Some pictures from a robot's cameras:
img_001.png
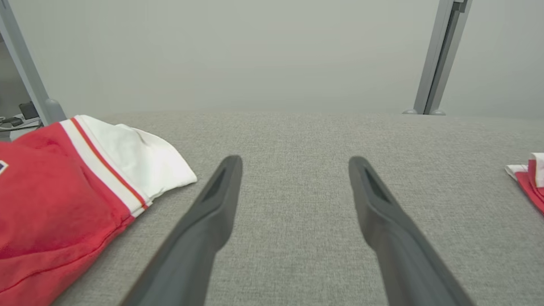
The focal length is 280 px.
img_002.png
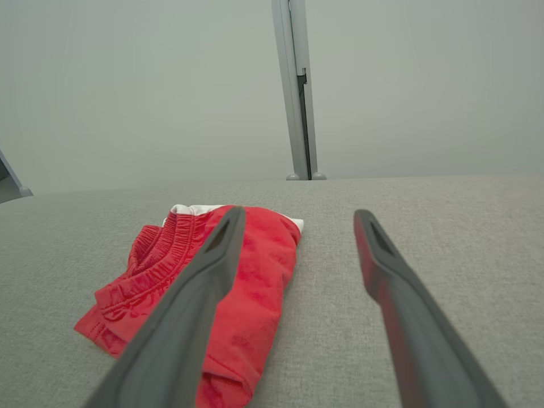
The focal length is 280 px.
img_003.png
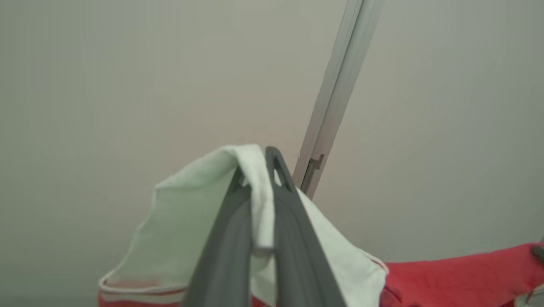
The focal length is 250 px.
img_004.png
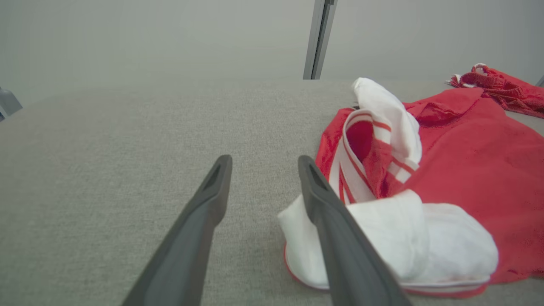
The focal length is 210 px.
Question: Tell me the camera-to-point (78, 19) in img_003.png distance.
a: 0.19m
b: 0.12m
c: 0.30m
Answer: c

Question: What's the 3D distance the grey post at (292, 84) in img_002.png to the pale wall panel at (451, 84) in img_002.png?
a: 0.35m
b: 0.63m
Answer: a

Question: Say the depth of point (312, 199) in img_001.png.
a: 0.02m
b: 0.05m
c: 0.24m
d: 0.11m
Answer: c

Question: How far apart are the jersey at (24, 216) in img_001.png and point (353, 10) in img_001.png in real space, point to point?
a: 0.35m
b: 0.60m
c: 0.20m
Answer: b

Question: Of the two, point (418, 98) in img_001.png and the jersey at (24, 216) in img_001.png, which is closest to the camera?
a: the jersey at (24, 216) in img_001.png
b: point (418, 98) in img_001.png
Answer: a

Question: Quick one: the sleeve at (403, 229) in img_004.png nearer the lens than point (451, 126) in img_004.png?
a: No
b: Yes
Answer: b

